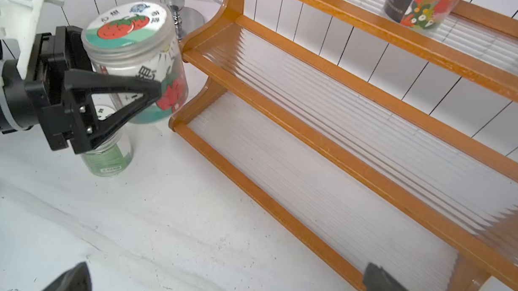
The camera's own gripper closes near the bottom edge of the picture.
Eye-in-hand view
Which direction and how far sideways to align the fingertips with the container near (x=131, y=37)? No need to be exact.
4 inches left.

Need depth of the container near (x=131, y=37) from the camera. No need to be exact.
Roughly 10 inches from the viewpoint.

